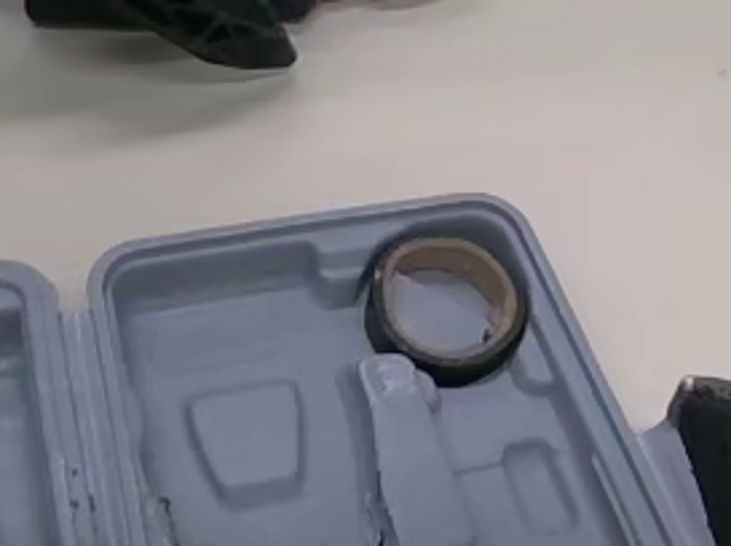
The black tape roll is approximately 4.1 centimeters in width.
From where the picture was taken, the black tape roll is about 26.4 centimeters away.
